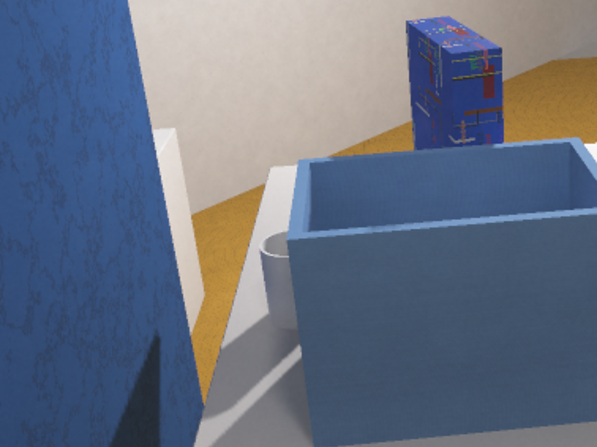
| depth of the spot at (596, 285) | 0.777 m. |
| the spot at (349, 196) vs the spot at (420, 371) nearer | The spot at (420, 371). |
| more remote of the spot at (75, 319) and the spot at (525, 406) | The spot at (75, 319). |
